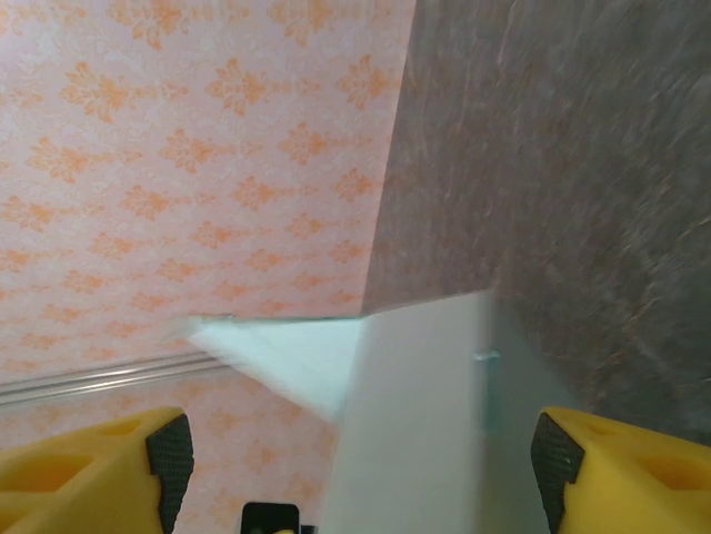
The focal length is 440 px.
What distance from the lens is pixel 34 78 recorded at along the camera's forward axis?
36.4 centimetres

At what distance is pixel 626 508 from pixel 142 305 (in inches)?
28.19

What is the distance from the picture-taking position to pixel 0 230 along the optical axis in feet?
1.61

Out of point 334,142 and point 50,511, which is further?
point 334,142

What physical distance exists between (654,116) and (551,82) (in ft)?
0.22

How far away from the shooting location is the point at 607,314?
20.3cm

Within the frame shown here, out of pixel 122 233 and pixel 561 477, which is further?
pixel 122 233

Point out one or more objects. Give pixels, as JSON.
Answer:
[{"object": "box panel", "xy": [421, 424]}]

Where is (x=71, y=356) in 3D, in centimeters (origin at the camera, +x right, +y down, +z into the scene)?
(-50.1, 16.2, 74.7)

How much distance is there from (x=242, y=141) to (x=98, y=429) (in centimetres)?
42.4

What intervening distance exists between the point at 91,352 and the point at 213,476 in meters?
0.30

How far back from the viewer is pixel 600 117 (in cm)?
19.1

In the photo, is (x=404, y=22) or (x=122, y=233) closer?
(x=404, y=22)

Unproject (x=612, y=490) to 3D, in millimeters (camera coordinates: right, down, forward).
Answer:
(39, 34, 66)

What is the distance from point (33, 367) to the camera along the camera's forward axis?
0.75 m

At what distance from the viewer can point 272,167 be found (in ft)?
1.64

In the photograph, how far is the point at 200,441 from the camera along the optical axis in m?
0.77

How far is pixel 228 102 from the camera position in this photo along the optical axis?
421 millimetres
